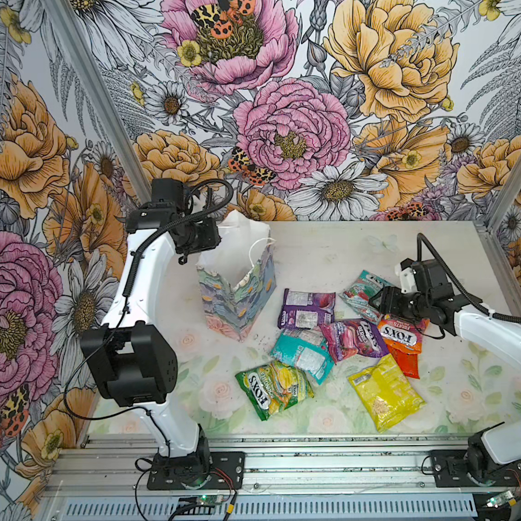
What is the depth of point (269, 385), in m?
0.844
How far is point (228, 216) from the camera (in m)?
0.895
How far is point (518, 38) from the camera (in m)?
0.831
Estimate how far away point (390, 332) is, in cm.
94.7
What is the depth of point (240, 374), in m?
0.873
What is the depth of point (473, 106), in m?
0.956
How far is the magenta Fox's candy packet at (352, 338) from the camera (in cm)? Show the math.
True size: about 16.4 cm
Edge pixels: (322, 342), (382, 335)
Size in pixels = sqrt((382 - 322)^2 + (342 - 335)^2) = 60 px
Focal length: about 350 px
Depth = focal length * true size / size in pixels = 350 * 16.4 / 60 = 95.7 cm
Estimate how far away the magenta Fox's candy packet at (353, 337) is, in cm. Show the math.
True size: about 10.0 cm
Edge pixels: (351, 319), (355, 355)
Size in pixels = sqrt((355 - 351)^2 + (355 - 319)^2) = 36 px
Depth = focal length * true size / size in pixels = 350 * 10.0 / 36 = 97.2 cm
